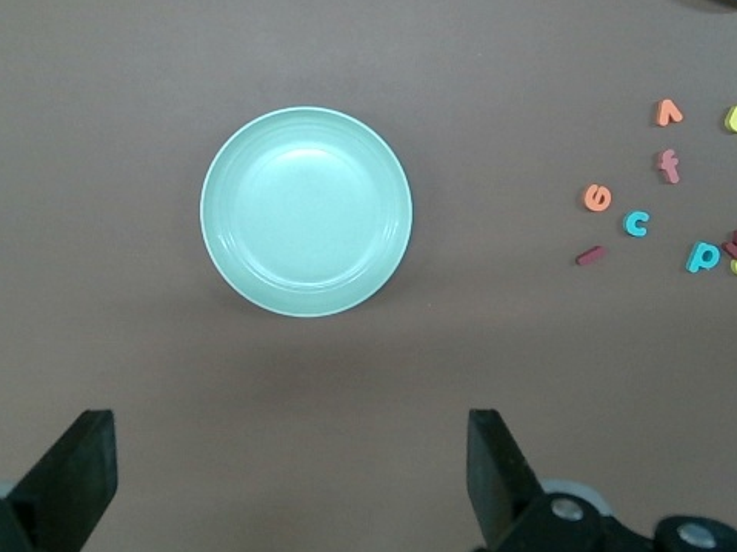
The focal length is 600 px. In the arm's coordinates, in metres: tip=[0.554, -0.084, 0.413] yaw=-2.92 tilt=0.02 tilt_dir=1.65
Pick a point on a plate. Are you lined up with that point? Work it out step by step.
Plate: pixel (306, 197)
Going straight down, the gripper lands at: (322, 215)
Gap right in the image ≈ -0.014 m
Gap up in the image ≈ 0.018 m
Image right, in the arm's axes = (cos(yaw), sin(yaw)) = (cos(-2.92), sin(-2.92)) = (-0.976, -0.220)
Image up, in the arm's axes = (-sin(yaw), cos(yaw)) = (0.220, -0.976)
Move = gap right × image right + gap up × image up = -0.014 × (-0.976, -0.220) + 0.018 × (0.220, -0.976) = (0.018, -0.014) m
New position = tip + move = (0.554, -0.084) + (0.018, -0.014) = (0.572, -0.098) m
Distance to move = √(0.018² + (-0.014)²) = 0.023 m
Lined up (within 0.02 m)? 0.023 ≥ 0.02, so no
